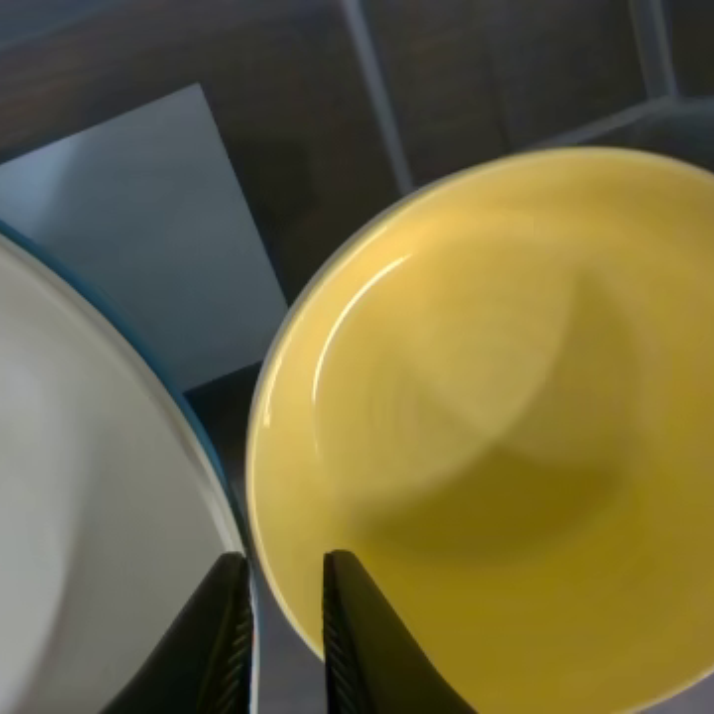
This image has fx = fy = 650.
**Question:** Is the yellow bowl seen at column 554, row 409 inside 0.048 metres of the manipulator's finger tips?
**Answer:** nope

